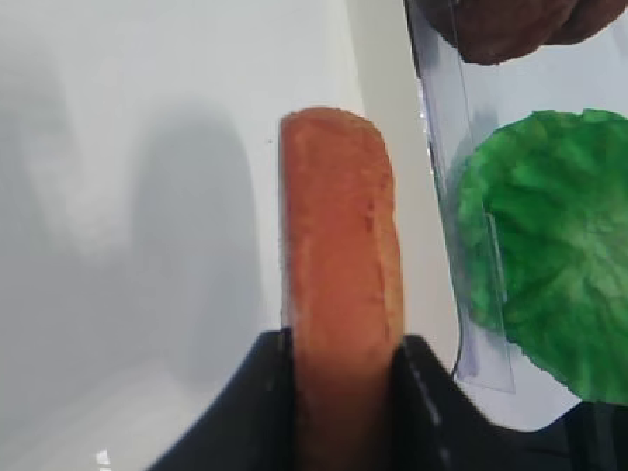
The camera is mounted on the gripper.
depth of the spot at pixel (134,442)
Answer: 224 mm
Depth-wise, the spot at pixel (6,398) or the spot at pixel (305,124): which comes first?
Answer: The spot at pixel (305,124)
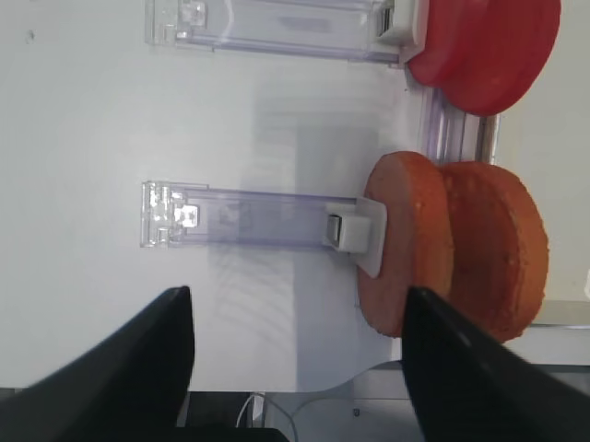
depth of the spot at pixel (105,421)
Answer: 68 mm
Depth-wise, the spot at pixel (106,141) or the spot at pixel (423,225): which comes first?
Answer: The spot at pixel (423,225)
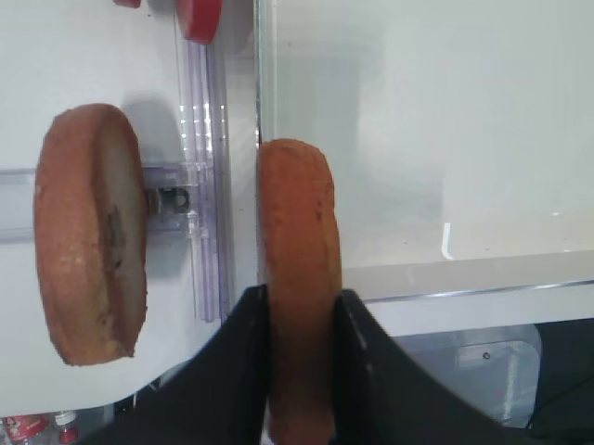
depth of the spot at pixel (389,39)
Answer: 227 mm
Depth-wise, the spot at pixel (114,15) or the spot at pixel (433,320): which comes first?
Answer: The spot at pixel (114,15)
